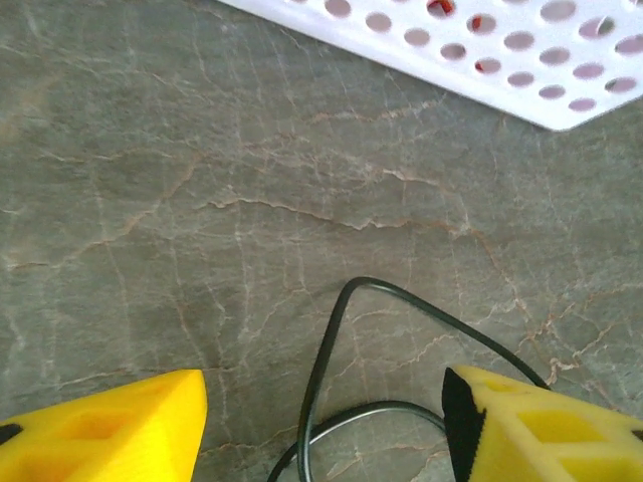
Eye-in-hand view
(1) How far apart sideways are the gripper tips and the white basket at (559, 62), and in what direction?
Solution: Probably 8.1 centimeters right.
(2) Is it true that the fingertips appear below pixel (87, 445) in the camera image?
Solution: No.
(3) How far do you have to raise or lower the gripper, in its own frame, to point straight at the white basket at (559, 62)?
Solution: Move 6.9 centimeters up.
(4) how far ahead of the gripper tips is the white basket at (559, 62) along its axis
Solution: It's 8.0 centimeters.
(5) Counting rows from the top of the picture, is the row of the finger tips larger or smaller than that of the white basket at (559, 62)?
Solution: The row number is larger for the finger tips.
